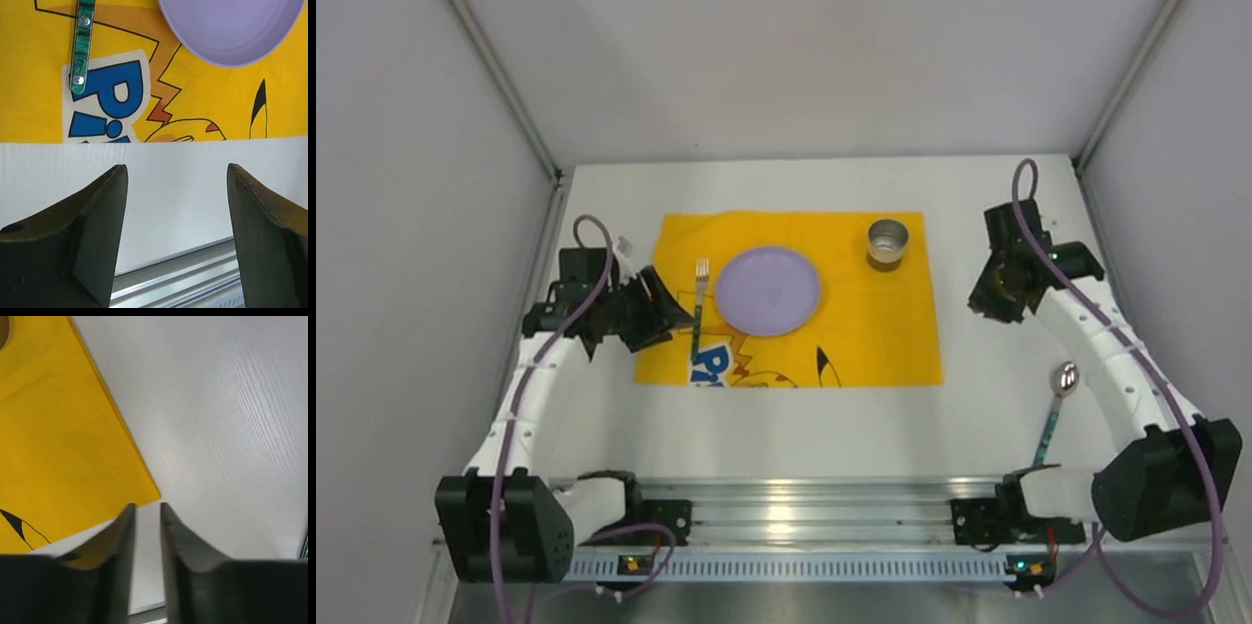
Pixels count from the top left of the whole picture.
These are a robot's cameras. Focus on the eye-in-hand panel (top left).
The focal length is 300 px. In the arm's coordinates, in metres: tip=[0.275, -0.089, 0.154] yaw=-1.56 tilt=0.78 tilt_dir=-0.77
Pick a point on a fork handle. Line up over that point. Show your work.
Fork handle: at (83, 19)
Where the gripper would land: (84, 109)
Offset right in the picture ≈ 0.003 m
Offset up in the picture ≈ 0.072 m
Picture right, in the arm's axes = (cos(yaw), sin(yaw)) = (cos(-1.56), sin(-1.56)) = (0.011, -1.000)
Picture up, in the arm's axes = (-sin(yaw), cos(yaw)) = (1.000, 0.011)
Move = offset right × picture right + offset up × picture up = 0.003 × (0.011, -1.000) + 0.072 × (1.000, 0.011) = (0.072, -0.002) m
Target = tip + move = (0.275, -0.089) + (0.072, -0.002) = (0.347, -0.091) m
Distance to move = √(0.072² + (-0.002)²) = 0.072 m
Lined up before the move (within 0.02 m)? 0.072 ≥ 0.02, so no
